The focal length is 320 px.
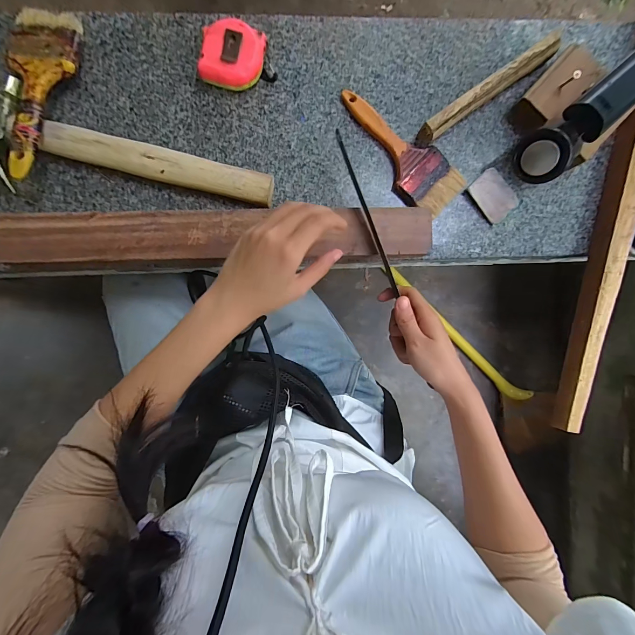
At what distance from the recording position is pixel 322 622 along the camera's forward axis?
0.15 m

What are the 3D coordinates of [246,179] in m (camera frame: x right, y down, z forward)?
(-0.082, -0.159, 0.367)

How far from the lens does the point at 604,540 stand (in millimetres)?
979

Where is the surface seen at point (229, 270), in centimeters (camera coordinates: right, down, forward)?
(-7.9, -4.2, 28.6)

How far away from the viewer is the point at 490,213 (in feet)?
1.33

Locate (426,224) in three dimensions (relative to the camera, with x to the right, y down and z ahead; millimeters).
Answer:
(128, -109, 372)

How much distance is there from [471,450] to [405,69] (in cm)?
45.9

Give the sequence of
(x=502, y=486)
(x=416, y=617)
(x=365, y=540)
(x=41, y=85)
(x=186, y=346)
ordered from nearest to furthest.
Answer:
(x=416, y=617) → (x=365, y=540) → (x=186, y=346) → (x=502, y=486) → (x=41, y=85)

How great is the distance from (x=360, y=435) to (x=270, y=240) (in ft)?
0.82

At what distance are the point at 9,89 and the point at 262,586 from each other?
0.54 meters

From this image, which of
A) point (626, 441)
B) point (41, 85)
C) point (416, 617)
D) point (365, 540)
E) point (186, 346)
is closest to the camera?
point (416, 617)

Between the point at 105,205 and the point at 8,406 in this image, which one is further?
the point at 8,406

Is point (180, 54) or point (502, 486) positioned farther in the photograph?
point (180, 54)

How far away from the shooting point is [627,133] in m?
0.40

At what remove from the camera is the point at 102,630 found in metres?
0.14

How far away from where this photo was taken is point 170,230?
35.7cm

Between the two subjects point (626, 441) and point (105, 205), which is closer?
point (105, 205)

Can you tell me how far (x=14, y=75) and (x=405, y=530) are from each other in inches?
22.75

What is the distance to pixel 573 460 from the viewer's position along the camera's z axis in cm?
104.9

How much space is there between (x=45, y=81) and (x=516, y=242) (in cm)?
58.5

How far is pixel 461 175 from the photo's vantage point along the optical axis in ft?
1.31

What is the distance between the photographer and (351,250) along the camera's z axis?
36.7 centimetres

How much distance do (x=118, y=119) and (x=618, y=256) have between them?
632mm
